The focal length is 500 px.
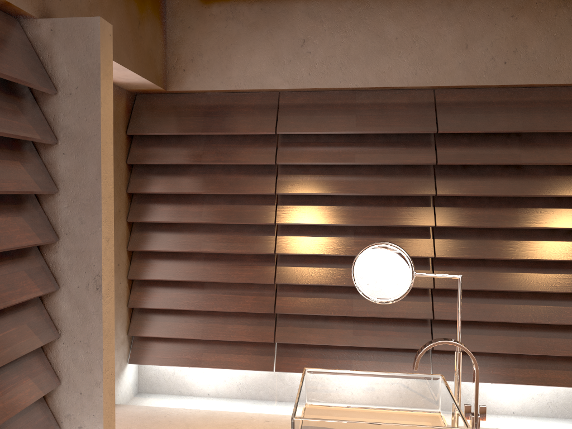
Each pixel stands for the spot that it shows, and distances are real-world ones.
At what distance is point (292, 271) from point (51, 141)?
171 cm

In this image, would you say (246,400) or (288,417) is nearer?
(288,417)

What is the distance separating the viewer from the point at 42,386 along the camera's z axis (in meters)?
1.86

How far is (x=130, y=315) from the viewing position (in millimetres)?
3337

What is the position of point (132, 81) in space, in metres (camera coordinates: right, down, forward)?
(-0.93, -0.80, 2.99)

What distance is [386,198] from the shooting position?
312 cm

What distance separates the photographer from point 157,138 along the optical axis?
3288 mm

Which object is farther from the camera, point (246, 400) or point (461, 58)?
point (246, 400)

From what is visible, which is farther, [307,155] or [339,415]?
[307,155]

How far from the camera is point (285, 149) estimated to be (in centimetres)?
314

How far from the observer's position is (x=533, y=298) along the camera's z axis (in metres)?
3.02

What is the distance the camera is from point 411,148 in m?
3.04

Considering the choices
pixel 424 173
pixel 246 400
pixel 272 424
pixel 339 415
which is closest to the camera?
pixel 339 415

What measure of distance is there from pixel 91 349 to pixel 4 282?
1.44ft

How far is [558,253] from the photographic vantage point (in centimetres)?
293

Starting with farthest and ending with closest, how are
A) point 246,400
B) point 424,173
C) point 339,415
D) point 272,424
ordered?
point 246,400 > point 424,173 > point 272,424 > point 339,415

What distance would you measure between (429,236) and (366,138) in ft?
2.38

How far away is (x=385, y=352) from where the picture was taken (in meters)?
3.14

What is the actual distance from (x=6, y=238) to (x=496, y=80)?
2.73m

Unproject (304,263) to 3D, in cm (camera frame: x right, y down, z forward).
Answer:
(12, 32, 317)

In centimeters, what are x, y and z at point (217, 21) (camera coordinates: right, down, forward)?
(-44, -124, 319)

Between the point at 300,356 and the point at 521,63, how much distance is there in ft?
7.40

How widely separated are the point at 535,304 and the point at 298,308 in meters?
1.44
